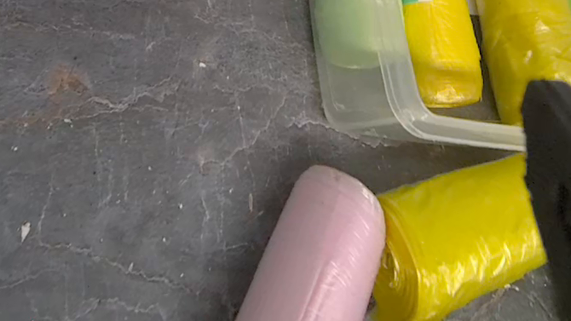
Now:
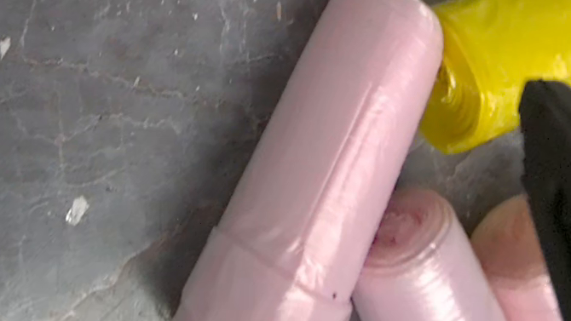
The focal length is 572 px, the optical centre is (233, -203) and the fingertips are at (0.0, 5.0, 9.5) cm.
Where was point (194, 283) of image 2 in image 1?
out of view
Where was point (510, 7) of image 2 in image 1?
[441, 193]
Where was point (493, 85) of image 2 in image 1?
[427, 264]
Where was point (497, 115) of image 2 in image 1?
[432, 292]
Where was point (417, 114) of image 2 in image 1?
[366, 290]
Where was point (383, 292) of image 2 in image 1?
out of view
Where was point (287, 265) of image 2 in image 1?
out of view
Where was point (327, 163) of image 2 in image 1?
out of view
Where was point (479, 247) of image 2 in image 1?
out of view
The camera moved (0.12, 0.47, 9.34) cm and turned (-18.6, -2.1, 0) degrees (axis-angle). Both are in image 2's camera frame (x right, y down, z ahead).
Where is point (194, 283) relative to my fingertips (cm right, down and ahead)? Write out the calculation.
In image 1: out of view, so can't triangulate
Depth by eye ≈ 18.8 cm
Right of the camera ≈ -1.3 cm
Down from the camera ≈ 15.0 cm
From the fingertips = (right, down, depth) - fingertips = (-1.3, 15.0, 18.8) - (0.0, 5.0, 9.5) = (-1.3, 10.0, 9.3) cm
Between the fingers? no
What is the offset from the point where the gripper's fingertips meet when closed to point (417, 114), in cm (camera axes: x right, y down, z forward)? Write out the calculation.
In image 1: (366, 290)
Lens distortion: small, but non-square pixels can throw off triangulation
Depth by eye ≈ 21.1 cm
Right of the camera ≈ 6.8 cm
Down from the camera ≈ 11.0 cm
From the fingertips = (right, down, depth) - fingertips = (6.8, 11.0, 21.1) - (0.0, 5.0, 9.5) = (6.8, 6.0, 11.6) cm
Between the fingers? no
